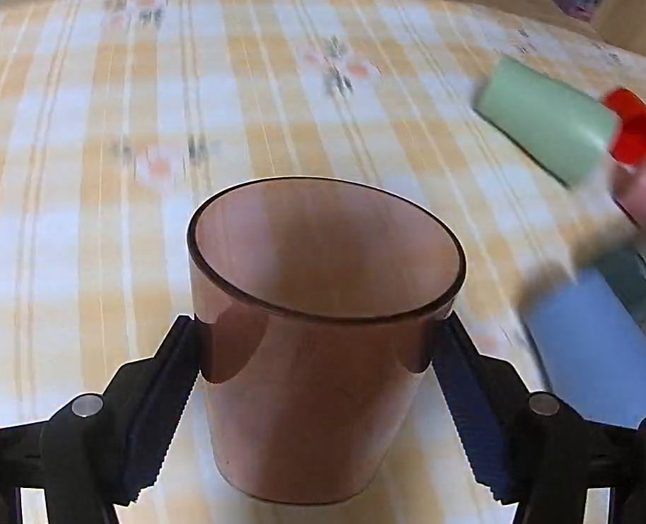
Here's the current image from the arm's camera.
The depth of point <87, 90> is 10.1 inches.
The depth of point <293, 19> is 13.4 inches.
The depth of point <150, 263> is 8.5 inches.
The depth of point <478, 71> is 14.3 inches.
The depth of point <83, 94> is 10.0 inches.
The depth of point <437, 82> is 13.3 inches.
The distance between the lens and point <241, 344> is 3.7 inches.
